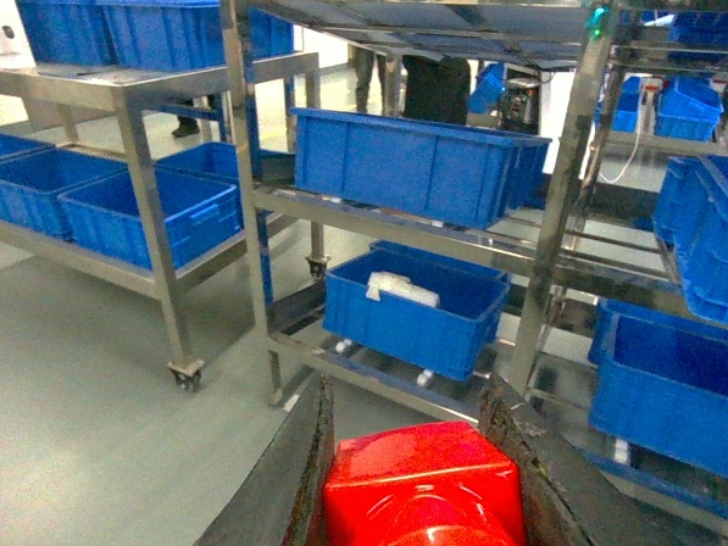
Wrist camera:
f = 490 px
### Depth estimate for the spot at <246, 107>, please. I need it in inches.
I'd say 40.6 in.

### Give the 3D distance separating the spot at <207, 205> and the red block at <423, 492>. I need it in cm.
Roughly 145.5 cm in a straight line.

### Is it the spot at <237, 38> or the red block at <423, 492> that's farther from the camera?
The spot at <237, 38> is further away.

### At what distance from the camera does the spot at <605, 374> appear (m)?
Its depth is about 1.036 m.

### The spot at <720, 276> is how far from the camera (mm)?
That's 638 mm.

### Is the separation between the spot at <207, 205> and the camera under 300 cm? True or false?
True.

